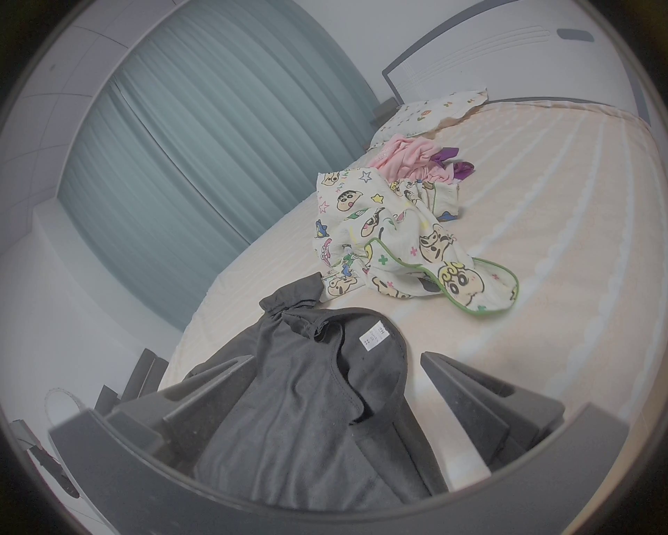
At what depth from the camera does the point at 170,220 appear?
1.286 metres

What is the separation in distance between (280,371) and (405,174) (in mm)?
417

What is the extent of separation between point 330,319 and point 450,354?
138 mm

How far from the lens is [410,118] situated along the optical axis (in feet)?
2.181

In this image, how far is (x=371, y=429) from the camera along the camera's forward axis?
11.5 cm

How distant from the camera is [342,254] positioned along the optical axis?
30.2 centimetres

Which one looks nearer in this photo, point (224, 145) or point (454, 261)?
point (454, 261)

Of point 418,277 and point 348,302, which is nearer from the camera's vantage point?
point 418,277

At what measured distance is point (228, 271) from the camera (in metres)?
1.152

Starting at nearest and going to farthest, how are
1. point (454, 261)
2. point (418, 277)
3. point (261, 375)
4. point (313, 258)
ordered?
point (454, 261) → point (418, 277) → point (261, 375) → point (313, 258)

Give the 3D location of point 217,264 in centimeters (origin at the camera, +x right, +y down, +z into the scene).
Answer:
(-115.4, -3.4, 161.5)

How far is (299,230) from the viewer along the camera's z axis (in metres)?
0.680

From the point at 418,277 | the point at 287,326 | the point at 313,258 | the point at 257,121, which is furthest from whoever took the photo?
the point at 257,121

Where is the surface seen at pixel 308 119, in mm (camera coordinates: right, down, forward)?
(-206, -1193, 1196)

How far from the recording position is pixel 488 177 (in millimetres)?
244

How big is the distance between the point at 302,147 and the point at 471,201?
4.781ft

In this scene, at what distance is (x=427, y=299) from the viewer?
0.186 metres

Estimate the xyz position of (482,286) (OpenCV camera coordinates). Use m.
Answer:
(0.118, 0.014, 0.118)

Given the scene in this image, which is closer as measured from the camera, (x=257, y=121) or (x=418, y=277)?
(x=418, y=277)

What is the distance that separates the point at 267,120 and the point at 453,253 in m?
1.640

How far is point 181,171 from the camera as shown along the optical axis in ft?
3.700

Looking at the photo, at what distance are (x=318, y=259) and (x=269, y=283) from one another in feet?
0.599

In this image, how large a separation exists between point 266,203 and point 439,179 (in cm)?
143.8
